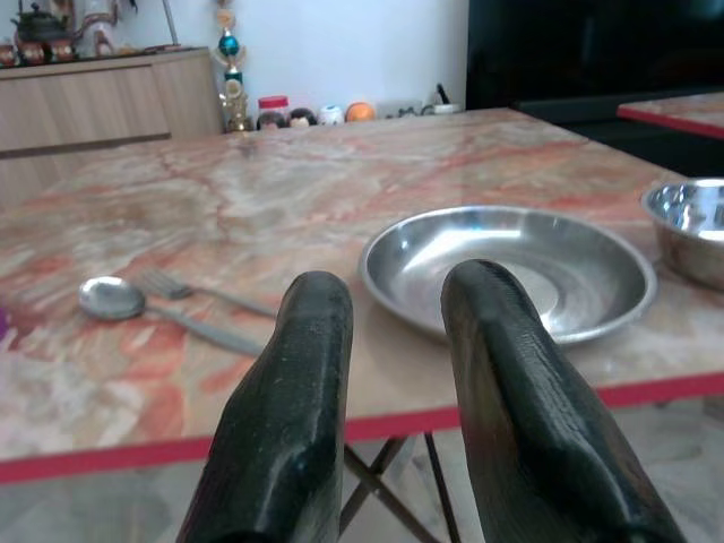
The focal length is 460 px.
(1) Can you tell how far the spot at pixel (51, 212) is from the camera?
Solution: The spot at pixel (51, 212) lies at roughly 60.6 cm from the camera.
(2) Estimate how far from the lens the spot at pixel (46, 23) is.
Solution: The picture puts the spot at pixel (46, 23) at a depth of 103.1 cm.
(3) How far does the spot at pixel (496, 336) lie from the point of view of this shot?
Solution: As far as I can tell, the spot at pixel (496, 336) is 7.4 cm from the camera.
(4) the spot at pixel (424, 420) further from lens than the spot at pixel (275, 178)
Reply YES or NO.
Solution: NO
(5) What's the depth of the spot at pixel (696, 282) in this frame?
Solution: The camera sees the spot at pixel (696, 282) at a depth of 33.0 cm.
